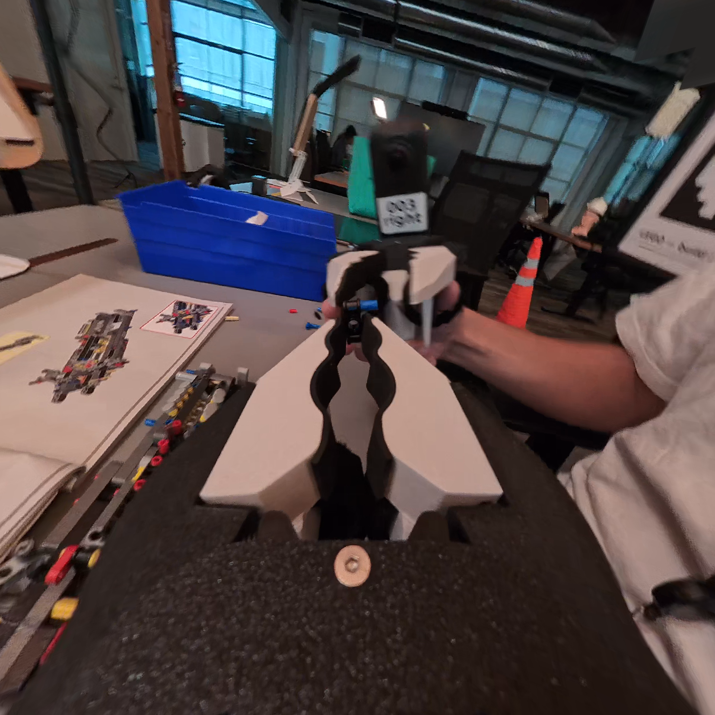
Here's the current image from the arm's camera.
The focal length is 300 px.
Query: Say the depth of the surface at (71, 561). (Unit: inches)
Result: 5.6 in
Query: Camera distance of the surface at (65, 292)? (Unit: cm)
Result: 35.1 cm
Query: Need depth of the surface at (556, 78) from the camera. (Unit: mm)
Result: 4747 mm
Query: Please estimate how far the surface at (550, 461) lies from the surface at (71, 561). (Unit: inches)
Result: 19.9 in
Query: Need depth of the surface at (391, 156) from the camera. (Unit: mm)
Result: 226 mm
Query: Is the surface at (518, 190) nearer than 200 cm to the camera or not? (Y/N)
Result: Y
